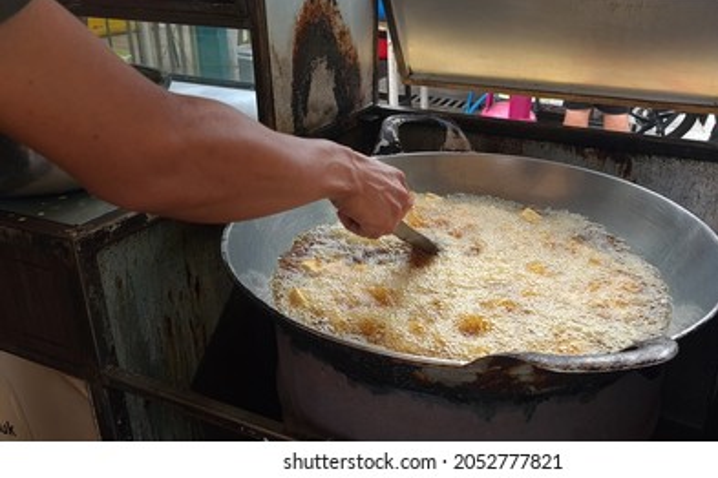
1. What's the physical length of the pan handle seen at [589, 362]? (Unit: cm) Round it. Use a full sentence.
Based on the photo, the length of the pan handle seen at [589, 362] is estimated at 22 cm.
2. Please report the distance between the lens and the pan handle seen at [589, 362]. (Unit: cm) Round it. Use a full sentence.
Relative to the camera, the pan handle seen at [589, 362] sits at a depth of 92 cm.
